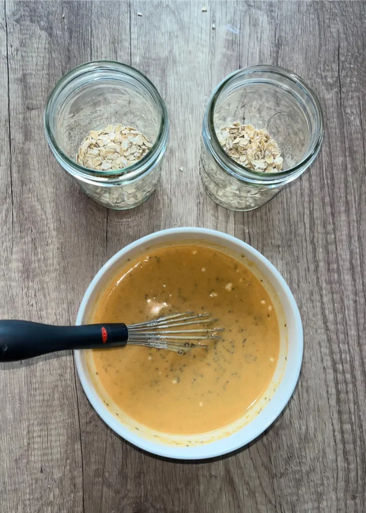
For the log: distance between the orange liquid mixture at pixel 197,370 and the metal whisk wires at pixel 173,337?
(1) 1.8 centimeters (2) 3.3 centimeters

2

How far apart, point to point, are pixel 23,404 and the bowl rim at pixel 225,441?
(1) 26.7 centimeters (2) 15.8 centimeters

2

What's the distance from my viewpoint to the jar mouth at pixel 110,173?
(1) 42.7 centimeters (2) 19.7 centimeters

1

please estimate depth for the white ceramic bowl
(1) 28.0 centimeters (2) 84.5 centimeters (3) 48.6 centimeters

3

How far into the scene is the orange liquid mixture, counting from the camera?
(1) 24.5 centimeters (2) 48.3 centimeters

2

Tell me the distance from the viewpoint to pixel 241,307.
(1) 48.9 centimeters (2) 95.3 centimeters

1

